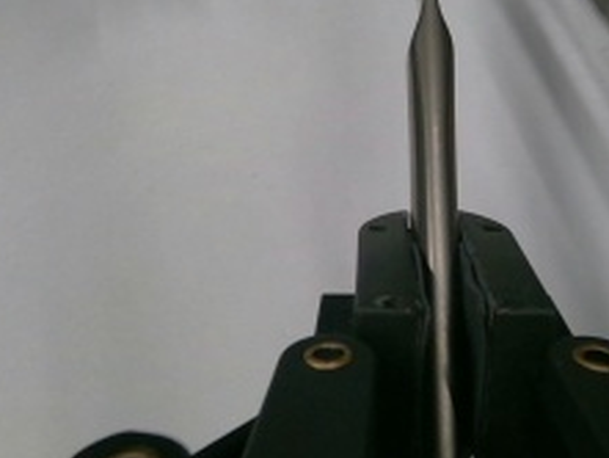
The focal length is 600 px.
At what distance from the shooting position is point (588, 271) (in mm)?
160

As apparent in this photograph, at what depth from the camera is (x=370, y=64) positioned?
0.685 feet

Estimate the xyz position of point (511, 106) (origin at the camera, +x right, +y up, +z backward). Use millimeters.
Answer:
(68, 40, -188)

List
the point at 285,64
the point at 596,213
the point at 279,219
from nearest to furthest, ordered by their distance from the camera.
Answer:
the point at 596,213, the point at 279,219, the point at 285,64

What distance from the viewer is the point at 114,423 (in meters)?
0.176

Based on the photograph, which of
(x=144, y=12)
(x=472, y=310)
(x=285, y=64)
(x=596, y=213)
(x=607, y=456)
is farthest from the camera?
(x=144, y=12)

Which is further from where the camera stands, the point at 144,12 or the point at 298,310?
the point at 144,12

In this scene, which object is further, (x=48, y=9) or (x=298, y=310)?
(x=48, y=9)

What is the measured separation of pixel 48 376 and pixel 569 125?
0.176m

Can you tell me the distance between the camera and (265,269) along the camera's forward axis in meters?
0.185

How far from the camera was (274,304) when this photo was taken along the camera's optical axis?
7.06 inches

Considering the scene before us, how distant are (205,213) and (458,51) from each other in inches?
4.04

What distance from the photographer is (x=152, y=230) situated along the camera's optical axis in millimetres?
201

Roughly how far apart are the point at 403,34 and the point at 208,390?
0.136 m

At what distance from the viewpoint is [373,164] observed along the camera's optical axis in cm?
19.2

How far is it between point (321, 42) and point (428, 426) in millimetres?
168

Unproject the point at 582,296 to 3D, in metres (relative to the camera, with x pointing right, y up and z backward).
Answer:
(0.077, -0.019, -0.158)

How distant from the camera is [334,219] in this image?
0.186 metres

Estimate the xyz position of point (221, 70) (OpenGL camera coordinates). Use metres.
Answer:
(-0.030, 0.058, -0.223)

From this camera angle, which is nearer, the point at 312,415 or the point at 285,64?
the point at 312,415

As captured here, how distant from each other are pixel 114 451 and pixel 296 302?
11.8 cm

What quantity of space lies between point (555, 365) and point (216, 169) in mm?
155

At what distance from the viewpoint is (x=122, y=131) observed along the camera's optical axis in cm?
22.2
